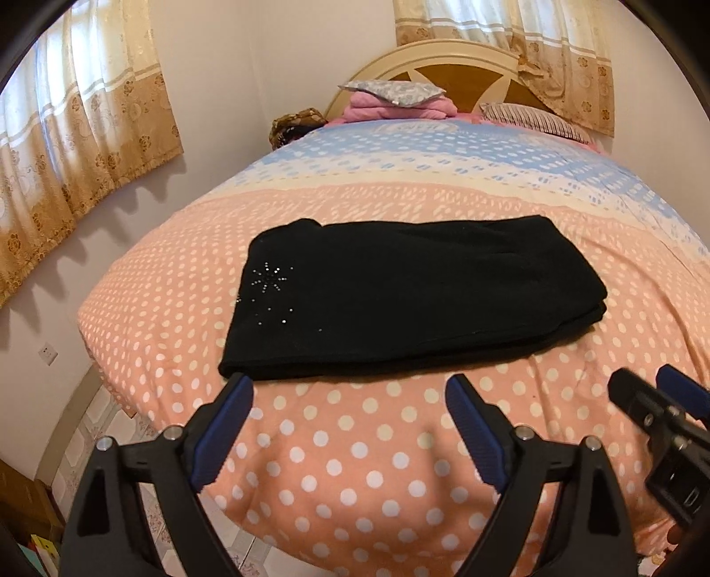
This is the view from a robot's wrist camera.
(1) Estimate the distance from the camera to pixel (287, 505).
Solution: About 109 mm.
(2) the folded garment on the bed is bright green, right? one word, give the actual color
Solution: Black
(3) Please compare the black pants at (408, 302) and pixel (203, 319) and say which is nearer to the camera.
Solution: The black pants at (408, 302).
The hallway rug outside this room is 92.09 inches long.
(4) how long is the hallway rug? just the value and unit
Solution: 92.09 inches
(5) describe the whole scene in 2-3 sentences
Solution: A bedroom with a large bed covered in a peach polka-dot and blue patterned bedspread, with a folded black garment laid across it. Pillows and folded pink bedding sit by the wooden headboard, and patterned beige curtains hang at two windows. Dark gripper fingers with blue pads show along the bottom and right edges.
(6) Compute the depth difference, pixel (356, 299) minus the bed at (400, 466).
Solution: About 61 mm.
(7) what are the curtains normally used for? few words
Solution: Covering windows, blocking light
